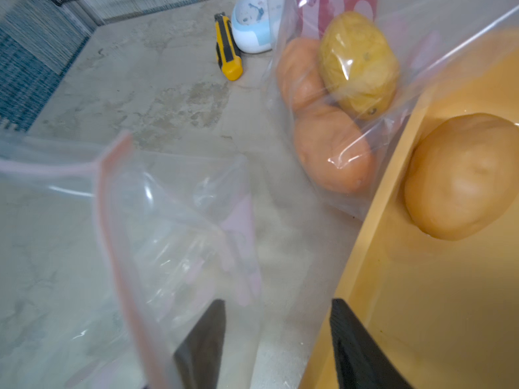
Looking at the image, is the tan potato seen at [465, 177] situated on the gripper's left or right? Reply in plain English. -> It's right for the tan potato seen at [465, 177].
My fingers need to get to the yellow utility knife seen at [227, 51]. Left or right, up or down, forward or back, by how much each? Reply in plain English. -> The fingertips need to go 8.0 cm left, 11.2 cm up and 32.9 cm forward.
How much further along its pointing direction must the tool tip go to reach the level of the tan potato seen at [465, 177]? Reply in plain English. -> It's 7.3 cm.
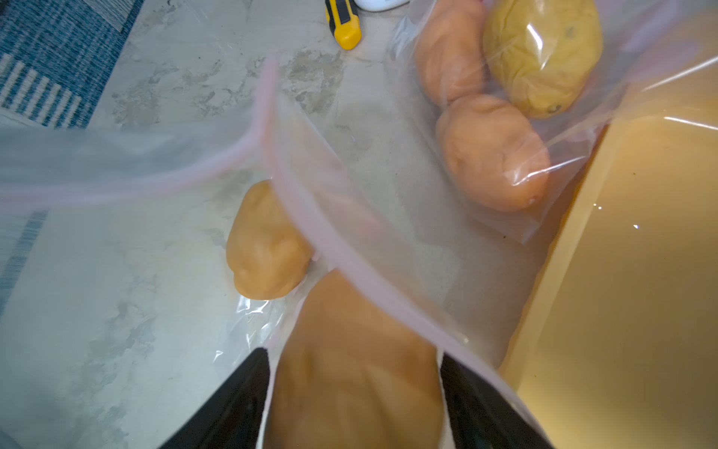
Looking at the image, is the yellow utility knife seen at [342, 17] situated on the gripper's left or right? Reply in plain English. -> It's left for the yellow utility knife seen at [342, 17].
My fingers need to get to the tan potato seen at [494, 152]. Left or right, up or down, forward or back, by how much each? Reply in plain English. -> The fingertips need to go 9.0 cm right, 5.3 cm up and 10.4 cm forward.
How much further along its pointing direction must the tool tip go to reach the level of the yellow utility knife seen at [342, 17]? Reply in plain English. -> It's 29.6 cm.
